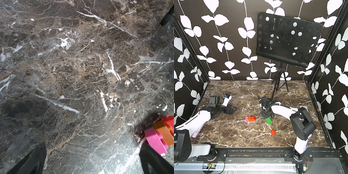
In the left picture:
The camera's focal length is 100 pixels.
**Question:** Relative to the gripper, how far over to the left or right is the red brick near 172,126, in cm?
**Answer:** right: 15.2

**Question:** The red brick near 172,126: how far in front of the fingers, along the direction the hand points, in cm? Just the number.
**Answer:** 8.1

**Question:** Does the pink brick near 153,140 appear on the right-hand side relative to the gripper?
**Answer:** yes

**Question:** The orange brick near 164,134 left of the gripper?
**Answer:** no

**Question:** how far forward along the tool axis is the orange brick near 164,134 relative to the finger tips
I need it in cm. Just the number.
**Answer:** 6.9

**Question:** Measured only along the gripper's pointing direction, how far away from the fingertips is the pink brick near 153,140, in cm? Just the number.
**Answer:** 6.2

